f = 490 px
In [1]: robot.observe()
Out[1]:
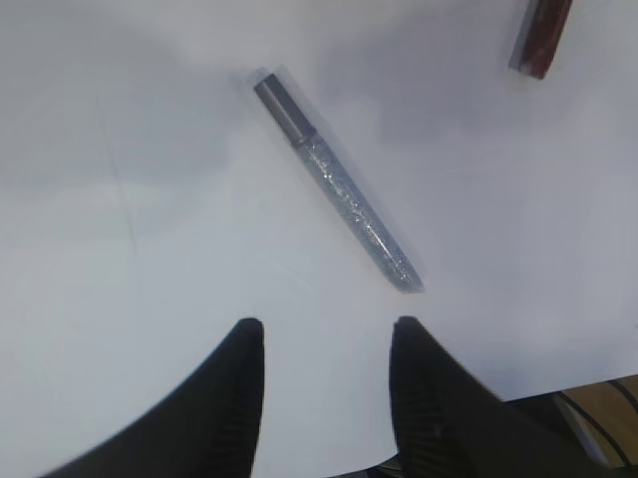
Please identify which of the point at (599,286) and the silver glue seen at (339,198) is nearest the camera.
The silver glue seen at (339,198).
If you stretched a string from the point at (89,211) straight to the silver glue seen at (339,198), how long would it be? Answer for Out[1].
4.5 inches.
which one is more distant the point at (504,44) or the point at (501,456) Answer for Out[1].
The point at (504,44).
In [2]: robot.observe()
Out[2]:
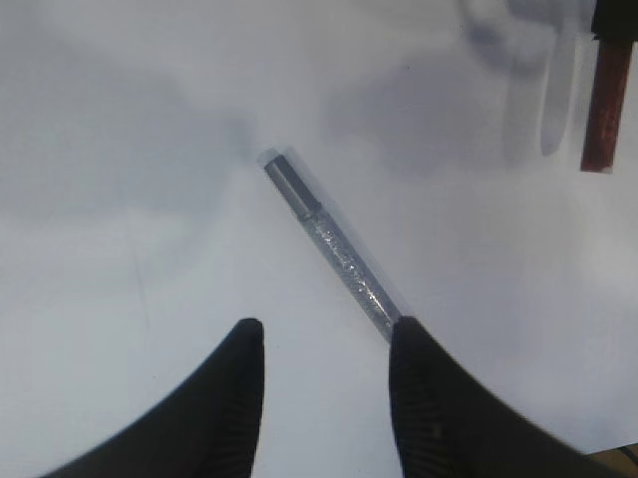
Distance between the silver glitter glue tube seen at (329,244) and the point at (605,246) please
6.3 inches.
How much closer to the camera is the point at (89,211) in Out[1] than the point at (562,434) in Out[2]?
2.6 inches.
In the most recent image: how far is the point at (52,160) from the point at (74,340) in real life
3.4 inches.
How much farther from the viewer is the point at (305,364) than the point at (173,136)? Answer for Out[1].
1.5 inches.
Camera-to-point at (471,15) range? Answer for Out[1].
9.2 inches.
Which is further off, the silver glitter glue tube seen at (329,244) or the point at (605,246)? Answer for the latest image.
The point at (605,246).
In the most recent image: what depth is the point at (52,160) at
8.8 inches.
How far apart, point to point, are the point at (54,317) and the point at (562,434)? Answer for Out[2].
11.3 inches.
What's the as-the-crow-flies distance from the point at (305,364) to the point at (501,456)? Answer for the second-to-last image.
8.0 inches.
